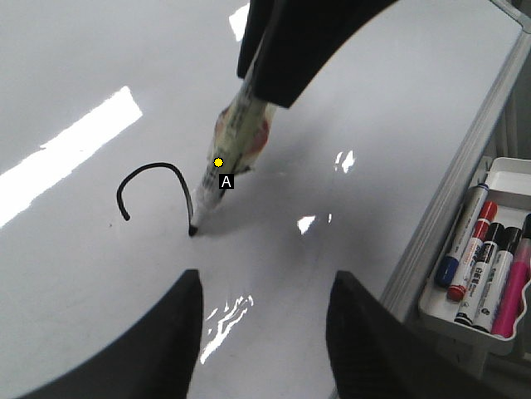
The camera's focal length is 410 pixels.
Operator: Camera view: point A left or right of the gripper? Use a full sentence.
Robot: From the hand's current position, point A is to the left.
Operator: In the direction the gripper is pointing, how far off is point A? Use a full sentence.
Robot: Moving straight along its axis, the tool tip reaches the level of point A after 104 mm.
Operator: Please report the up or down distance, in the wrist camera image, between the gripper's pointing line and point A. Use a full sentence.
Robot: The gripper's vertical error to point A, expressed in its own frame, is 8 mm up.
